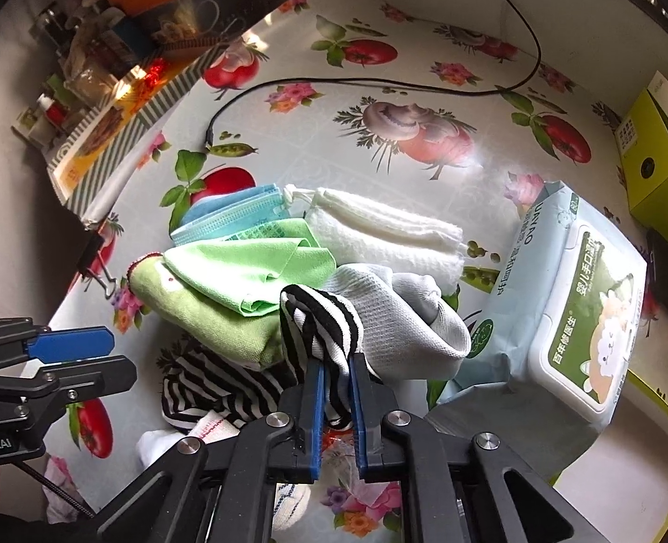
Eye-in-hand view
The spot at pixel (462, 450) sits 2.6 inches from the camera.
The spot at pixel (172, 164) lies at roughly 10.0 inches from the camera.
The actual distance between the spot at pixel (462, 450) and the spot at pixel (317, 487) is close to 5.0 inches.
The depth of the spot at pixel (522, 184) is 7.7 inches.
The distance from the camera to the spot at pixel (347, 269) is 5.8 inches.
